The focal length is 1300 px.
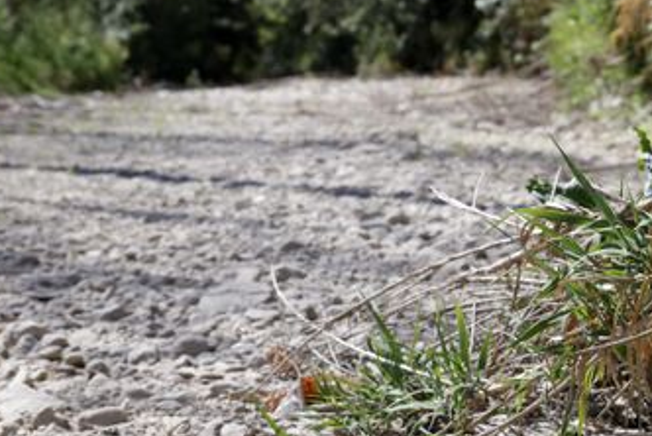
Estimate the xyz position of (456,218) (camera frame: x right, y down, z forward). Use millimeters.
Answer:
(500, 4, 4982)

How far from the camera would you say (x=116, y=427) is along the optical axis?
9.30ft

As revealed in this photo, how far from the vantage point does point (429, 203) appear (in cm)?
552

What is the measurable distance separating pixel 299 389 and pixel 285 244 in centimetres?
209

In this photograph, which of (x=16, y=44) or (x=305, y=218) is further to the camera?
(x=16, y=44)

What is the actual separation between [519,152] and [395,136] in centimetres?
158

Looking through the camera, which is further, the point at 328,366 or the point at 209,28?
the point at 209,28

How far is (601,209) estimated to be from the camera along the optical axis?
2.04 metres

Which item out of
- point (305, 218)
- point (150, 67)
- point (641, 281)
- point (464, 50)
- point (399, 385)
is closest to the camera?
point (641, 281)

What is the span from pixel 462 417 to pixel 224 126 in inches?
337

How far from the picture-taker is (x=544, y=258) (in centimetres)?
236

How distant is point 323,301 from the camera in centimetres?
375

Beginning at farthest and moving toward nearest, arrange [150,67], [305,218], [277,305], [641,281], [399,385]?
[150,67] → [305,218] → [277,305] → [399,385] → [641,281]

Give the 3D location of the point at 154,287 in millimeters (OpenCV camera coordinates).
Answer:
(-553, 224, 4263)

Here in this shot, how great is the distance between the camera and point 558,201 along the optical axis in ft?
7.28

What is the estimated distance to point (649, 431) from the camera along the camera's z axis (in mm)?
2056

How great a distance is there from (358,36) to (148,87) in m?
3.58

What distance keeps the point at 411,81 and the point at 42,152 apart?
9.23 metres

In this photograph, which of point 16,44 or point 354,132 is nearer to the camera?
point 354,132

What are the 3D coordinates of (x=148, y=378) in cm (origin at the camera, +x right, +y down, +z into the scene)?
(-43, 39, 322)

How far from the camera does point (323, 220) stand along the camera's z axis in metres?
5.34

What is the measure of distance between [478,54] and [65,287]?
43.5 feet

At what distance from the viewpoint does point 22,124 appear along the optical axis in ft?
35.1
